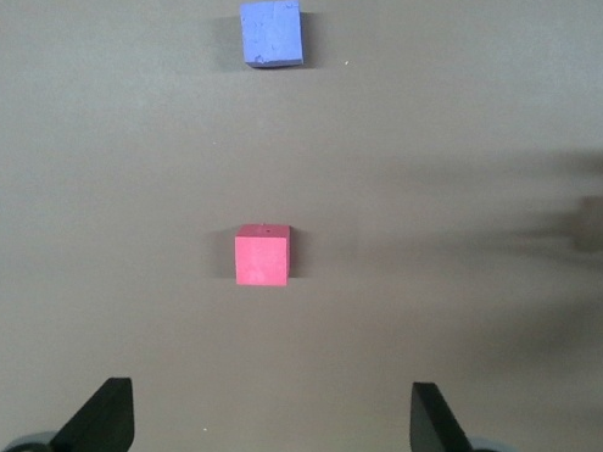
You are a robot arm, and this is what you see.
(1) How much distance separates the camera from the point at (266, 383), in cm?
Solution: The camera is 65.0 centimeters from the point at (266, 383).
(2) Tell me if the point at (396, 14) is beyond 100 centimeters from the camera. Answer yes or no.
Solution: no
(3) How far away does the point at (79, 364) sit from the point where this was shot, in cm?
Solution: Depth: 65.3 centimeters.
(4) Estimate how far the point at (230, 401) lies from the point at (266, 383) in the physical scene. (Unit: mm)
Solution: It's about 59 millimeters.
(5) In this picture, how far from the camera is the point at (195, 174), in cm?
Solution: It's 58.6 centimeters away.
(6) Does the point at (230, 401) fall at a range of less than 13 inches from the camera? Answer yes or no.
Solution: no
